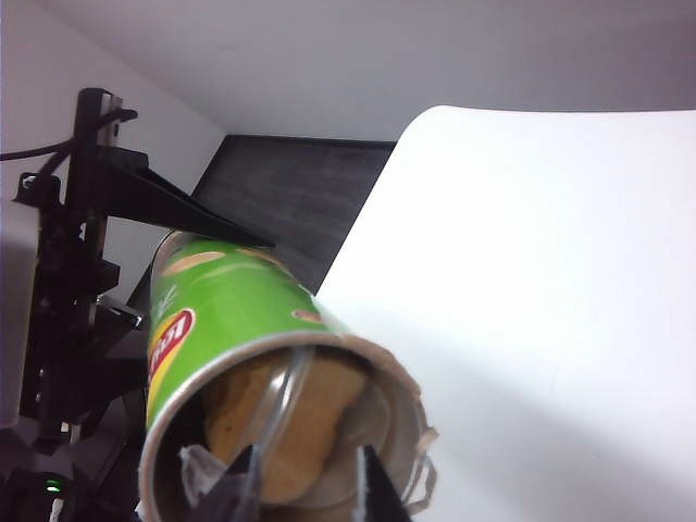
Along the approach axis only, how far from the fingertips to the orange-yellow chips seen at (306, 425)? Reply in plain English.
Estimated 2.4 centimeters.
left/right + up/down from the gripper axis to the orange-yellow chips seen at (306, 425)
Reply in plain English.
The gripper should go 0.4 centimeters left and 2.1 centimeters down.
